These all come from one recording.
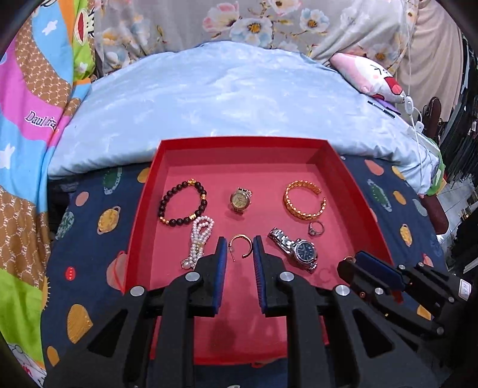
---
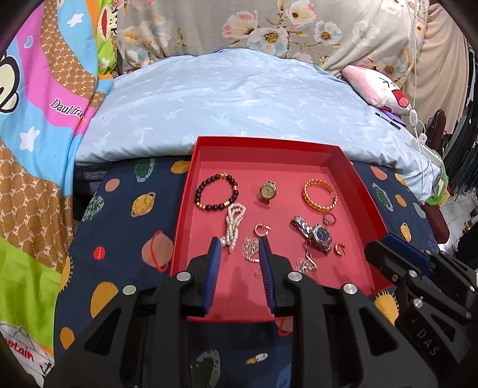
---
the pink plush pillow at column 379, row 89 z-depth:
58.9 cm
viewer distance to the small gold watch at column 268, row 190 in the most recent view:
23.6 cm
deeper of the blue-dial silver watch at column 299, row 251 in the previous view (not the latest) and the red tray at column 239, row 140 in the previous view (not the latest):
the red tray
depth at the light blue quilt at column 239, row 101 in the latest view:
39.0 cm
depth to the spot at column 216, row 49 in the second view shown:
74.6 cm
